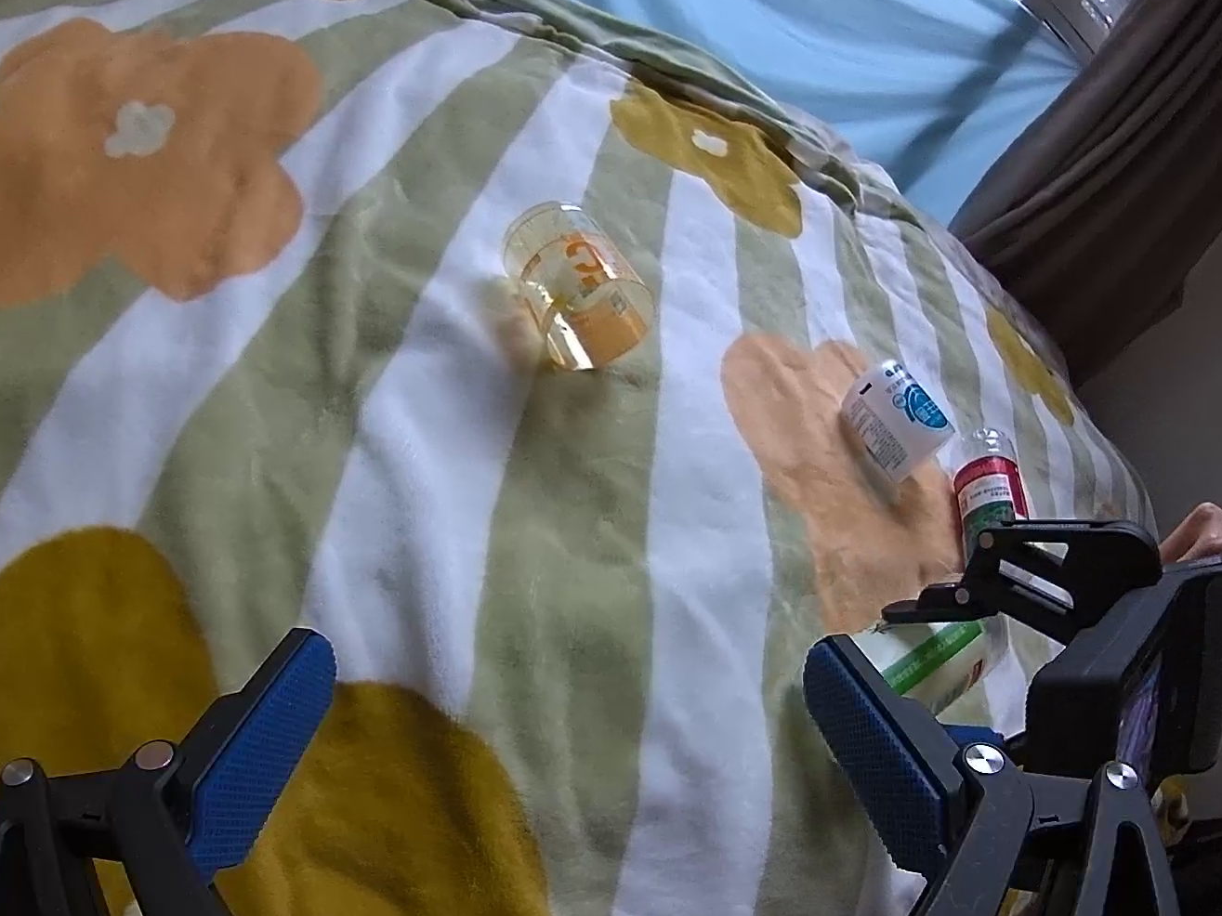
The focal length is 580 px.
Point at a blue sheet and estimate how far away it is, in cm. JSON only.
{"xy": [758, 1], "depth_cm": 78.3}
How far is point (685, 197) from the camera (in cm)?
45.9
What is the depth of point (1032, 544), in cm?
18.0
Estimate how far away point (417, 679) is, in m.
0.181
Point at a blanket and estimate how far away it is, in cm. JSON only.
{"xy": [387, 465], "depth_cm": 22.5}
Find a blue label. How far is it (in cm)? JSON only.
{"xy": [898, 419], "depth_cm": 35.3}
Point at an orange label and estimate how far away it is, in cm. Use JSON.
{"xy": [577, 284], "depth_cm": 26.6}
